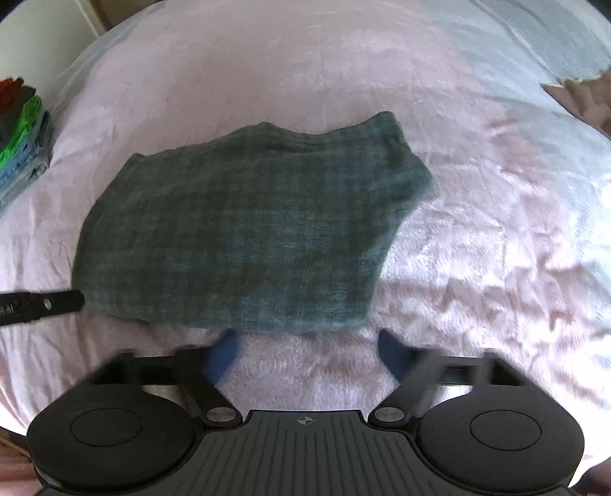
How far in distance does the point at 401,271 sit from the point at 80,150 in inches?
22.61

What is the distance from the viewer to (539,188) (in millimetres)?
246

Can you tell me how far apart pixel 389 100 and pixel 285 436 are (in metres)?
0.390

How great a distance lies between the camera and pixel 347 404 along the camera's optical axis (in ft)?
0.623

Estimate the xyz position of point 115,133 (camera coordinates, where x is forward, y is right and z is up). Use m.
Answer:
(0.373, -0.330, 0.225)

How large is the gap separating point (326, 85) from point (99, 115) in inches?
18.45

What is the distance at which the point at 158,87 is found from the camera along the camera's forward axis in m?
0.410

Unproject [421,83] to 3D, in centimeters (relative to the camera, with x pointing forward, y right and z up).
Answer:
(33.9, 17.6, 27.1)

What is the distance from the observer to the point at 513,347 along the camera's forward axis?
0.192 meters

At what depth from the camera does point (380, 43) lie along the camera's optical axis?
1.282 feet

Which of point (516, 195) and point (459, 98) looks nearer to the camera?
point (516, 195)

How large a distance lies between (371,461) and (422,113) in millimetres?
384

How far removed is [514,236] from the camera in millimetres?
230

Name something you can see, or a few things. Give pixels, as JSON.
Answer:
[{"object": "grey plaid garment", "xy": [244, 229]}]

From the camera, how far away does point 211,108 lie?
1.154ft

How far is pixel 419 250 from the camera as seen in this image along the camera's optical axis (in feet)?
0.761

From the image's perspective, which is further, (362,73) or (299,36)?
(299,36)

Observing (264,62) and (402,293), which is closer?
(402,293)
